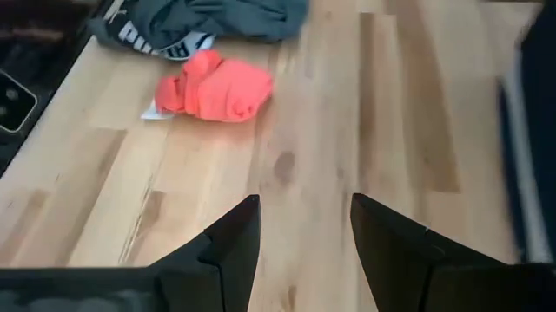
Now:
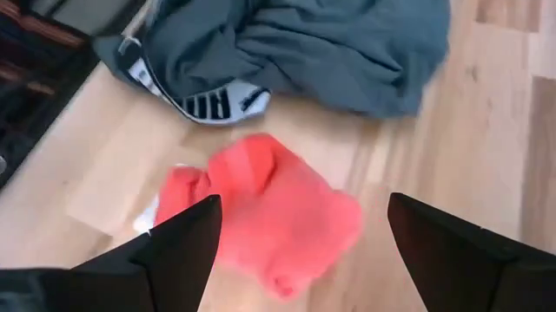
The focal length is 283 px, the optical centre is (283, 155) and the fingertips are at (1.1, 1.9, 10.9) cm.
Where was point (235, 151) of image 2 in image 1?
[198, 57]
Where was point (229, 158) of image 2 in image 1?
[196, 60]
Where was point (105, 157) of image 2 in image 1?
[109, 91]
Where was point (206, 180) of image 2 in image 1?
[184, 74]
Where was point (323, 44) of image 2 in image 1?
[236, 2]
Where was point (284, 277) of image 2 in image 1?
[238, 102]
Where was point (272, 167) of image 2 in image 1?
[220, 61]
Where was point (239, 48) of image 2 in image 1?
[188, 8]
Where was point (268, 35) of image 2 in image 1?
[204, 1]
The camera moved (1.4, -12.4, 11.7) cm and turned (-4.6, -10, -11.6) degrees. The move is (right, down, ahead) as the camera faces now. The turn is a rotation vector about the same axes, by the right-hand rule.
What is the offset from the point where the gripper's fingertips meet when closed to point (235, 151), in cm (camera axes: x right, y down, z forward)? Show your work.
In image 1: (198, 57)
Lens distortion: small
Without the rotation = (198, 57) rotated by (4.6, 10, 11.6) degrees = (271, 24)
Parallax in y = 24 - 151 = -127 px
Pixels from centre = 24 - 155 = -131 px
Depth = (focal length × move down - pixels from centre × move ahead) / parallax = (283 × (-12.4) - (-131) × 11.7) / (-127) = (-3509.2 - (-1532.7)) / (-127) = -1976.5 / (-127) = 15.6 cm
Right of the camera = (x - centre x) × depth / focal length = (235 - 283) × 15.6 / 283 = -2.6 cm
Down from the camera = (y - centre y) × depth / focal length = (151 - 155) × 15.6 / 283 = -0.2 cm
From the fingertips = (right, down, depth) - fingertips = (-2.6, -0.2, 15.6) - (1.1, 1.9, 10.9) = (-3.7, -2.1, 4.7) cm
Would the fingertips close on that exact spot? no
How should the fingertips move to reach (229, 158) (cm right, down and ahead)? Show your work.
In image 1: (196, 60)
Lens distortion: small
Without the rotation = (196, 60) rotated by (4.6, 10, 11.6) degrees = (268, 27)
Parallax in y = 27 - 158 = -131 px
Pixels from centre = 27 - 155 = -128 px
Depth = (focal length × move down - pixels from centre × move ahead) / parallax = (283 × (-12.4) - (-128) × 11.7) / (-131) = (-3509.2 - (-1497.6)) / (-131) = -2011.6 / (-131) = 15.4 cm
Right of the camera = (x - centre x) × depth / focal length = (229 - 283) × 15.4 / 283 = -2.9 cm
Down from the camera = (y - centre y) × depth / focal length = (158 - 155) × 15.4 / 283 = 0.2 cm
From the fingertips = (right, down, depth) - fingertips = (-2.9, 0.2, 15.4) - (1.1, 1.9, 10.9) = (-4.0, -1.7, 4.5) cm
Would the fingertips close on that exact spot? no
